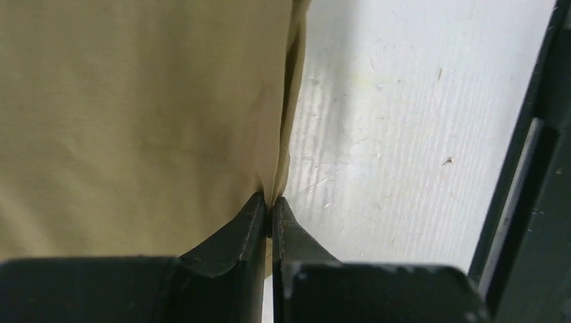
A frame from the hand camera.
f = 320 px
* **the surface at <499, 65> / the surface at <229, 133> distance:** 5.9 inches
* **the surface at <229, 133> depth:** 6.0 inches
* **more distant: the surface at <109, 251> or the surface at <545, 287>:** the surface at <545, 287>
